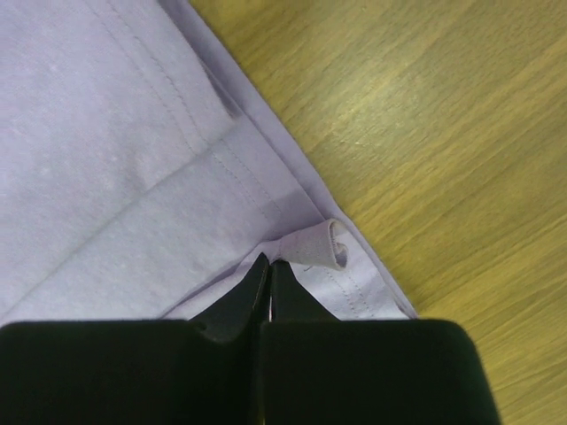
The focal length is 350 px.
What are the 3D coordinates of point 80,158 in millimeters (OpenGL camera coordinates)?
(-79, 21, -132)

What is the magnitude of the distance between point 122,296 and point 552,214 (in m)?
0.212

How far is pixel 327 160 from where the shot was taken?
143mm

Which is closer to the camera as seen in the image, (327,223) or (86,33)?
(86,33)

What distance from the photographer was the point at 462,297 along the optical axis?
188mm

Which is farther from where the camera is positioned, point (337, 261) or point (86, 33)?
point (337, 261)

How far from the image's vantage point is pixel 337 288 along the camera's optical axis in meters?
0.171

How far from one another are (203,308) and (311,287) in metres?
0.055

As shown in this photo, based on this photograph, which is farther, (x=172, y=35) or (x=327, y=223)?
(x=327, y=223)

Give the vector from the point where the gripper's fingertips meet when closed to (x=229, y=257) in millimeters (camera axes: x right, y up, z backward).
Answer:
(-20, 0, -12)

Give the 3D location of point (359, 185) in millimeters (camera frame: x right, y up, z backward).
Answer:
(31, 12, -149)

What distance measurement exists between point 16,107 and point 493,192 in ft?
0.639

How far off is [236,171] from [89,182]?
5.8 centimetres

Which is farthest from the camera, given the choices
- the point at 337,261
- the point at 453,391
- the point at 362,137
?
the point at 337,261

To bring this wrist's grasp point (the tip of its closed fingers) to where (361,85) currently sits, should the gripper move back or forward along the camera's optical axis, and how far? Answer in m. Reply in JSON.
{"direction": "back", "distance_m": 0.020}

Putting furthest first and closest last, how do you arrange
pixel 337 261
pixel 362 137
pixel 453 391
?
pixel 337 261, pixel 362 137, pixel 453 391

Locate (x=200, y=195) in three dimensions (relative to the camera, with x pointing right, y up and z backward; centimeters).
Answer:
(-3.5, 0.8, -14.5)

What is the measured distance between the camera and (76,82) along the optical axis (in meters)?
0.119

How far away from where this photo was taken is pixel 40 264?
6.05 inches

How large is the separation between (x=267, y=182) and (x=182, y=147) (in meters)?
0.037

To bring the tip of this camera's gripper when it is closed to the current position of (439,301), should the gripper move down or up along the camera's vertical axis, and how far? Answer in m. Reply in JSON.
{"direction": "down", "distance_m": 0.028}

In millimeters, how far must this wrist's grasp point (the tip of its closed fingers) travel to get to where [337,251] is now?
30

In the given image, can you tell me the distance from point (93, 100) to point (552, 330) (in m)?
0.271

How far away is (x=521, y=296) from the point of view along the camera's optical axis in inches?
7.57

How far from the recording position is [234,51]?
120mm

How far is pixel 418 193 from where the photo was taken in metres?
0.154

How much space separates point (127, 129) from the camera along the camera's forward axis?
0.129m
